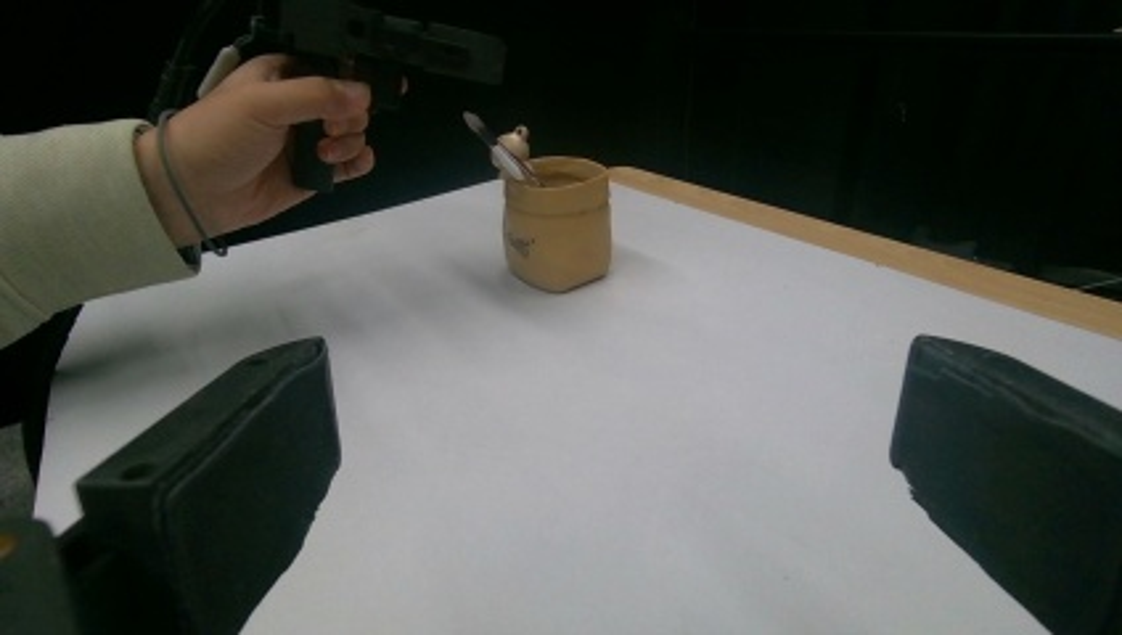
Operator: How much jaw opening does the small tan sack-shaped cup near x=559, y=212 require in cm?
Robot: 7.4
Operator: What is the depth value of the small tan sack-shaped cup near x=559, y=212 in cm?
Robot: 38.0
